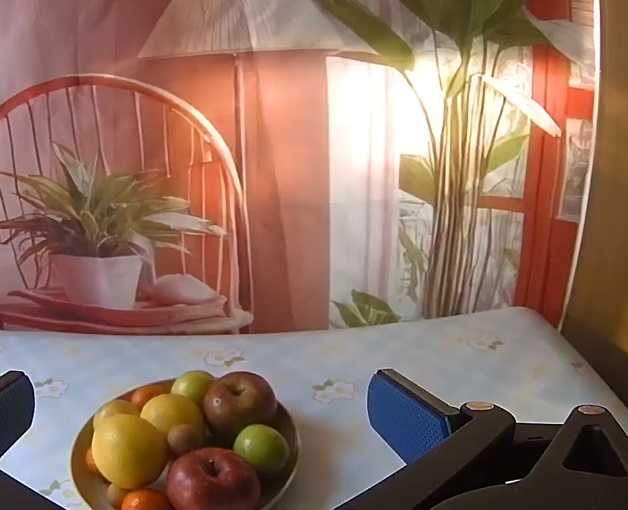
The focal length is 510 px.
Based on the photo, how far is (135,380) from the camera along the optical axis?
1.705 ft

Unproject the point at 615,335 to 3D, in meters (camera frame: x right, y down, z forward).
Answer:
(0.491, 0.124, 0.714)

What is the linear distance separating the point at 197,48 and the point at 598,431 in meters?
0.59

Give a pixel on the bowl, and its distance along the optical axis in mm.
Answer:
(287, 466), 388 mm

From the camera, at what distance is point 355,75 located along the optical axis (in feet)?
1.96

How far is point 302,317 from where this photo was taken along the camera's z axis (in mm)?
741

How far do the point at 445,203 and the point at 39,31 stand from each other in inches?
22.44

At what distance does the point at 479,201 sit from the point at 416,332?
0.20m

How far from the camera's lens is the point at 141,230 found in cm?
65.1

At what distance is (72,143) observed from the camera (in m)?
0.59

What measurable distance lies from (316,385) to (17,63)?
1.751ft

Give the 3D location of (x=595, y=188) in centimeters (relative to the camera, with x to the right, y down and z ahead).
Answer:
(41.9, -9.3, 67.0)

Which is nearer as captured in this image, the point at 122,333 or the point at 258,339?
the point at 258,339

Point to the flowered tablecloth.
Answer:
(363, 364)

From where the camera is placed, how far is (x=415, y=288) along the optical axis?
0.73 m

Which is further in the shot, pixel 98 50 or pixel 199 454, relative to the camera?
pixel 98 50

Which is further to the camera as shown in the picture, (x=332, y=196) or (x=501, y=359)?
(x=332, y=196)

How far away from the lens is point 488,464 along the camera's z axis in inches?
3.18

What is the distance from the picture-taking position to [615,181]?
64.6 centimetres
